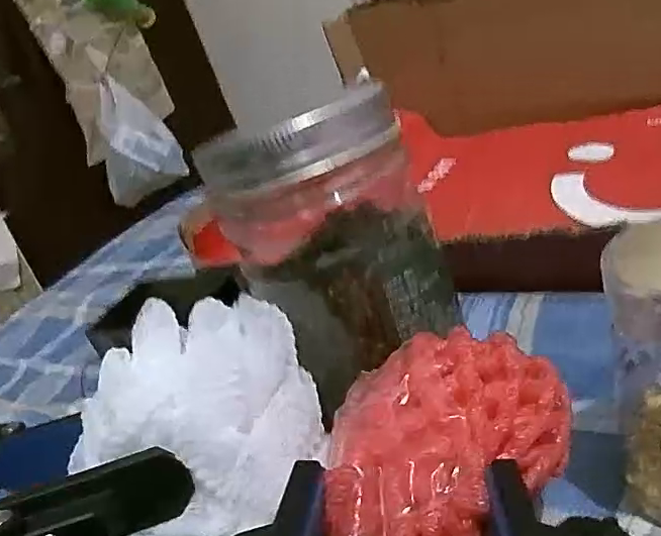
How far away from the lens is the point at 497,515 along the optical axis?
0.10 metres

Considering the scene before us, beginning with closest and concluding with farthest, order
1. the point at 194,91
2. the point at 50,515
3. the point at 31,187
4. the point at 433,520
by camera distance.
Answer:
the point at 433,520, the point at 50,515, the point at 31,187, the point at 194,91

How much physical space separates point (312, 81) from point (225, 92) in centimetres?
33.8

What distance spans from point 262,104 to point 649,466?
180.4cm

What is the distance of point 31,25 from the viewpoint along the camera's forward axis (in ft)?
4.42

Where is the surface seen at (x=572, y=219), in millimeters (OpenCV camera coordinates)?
(129, -28, 317)

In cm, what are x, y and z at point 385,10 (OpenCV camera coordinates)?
(4.2, -21.8, 49.4)

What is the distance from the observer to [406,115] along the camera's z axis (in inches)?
20.71

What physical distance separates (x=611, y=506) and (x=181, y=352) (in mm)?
130

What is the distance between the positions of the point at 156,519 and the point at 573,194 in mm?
290

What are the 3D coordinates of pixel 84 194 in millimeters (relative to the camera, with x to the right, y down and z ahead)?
(-625, -193, 1491)

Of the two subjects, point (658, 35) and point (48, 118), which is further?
point (48, 118)

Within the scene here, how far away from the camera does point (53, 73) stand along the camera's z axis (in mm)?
1419

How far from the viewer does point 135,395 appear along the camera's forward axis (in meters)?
0.15

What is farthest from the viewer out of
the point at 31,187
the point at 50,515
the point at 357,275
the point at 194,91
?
the point at 194,91

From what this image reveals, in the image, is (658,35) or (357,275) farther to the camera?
(658,35)

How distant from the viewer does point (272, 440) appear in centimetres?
14.6

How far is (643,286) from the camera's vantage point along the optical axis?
12.1 cm

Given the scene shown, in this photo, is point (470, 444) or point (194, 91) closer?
point (470, 444)

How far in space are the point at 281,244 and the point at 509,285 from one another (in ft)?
0.45

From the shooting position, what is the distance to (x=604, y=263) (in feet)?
0.44

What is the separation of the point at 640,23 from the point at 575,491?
1.200 feet

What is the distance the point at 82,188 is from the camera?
1488mm
